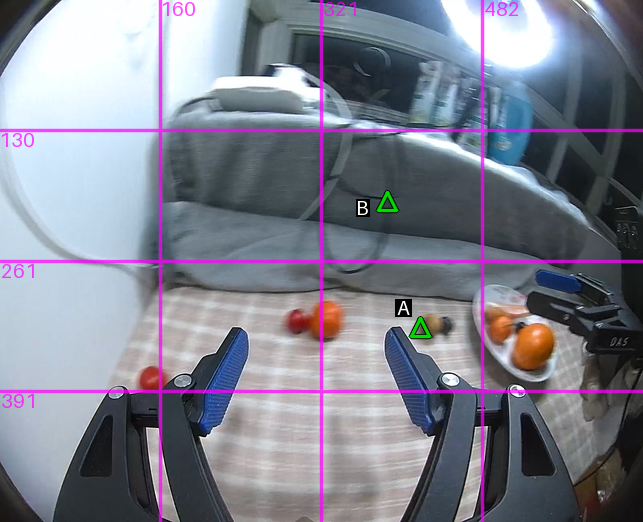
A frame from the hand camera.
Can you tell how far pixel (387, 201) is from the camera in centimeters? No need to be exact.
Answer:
~30 cm
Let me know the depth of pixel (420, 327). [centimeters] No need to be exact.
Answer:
~29 cm
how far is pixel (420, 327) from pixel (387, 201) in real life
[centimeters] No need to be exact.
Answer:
~17 cm
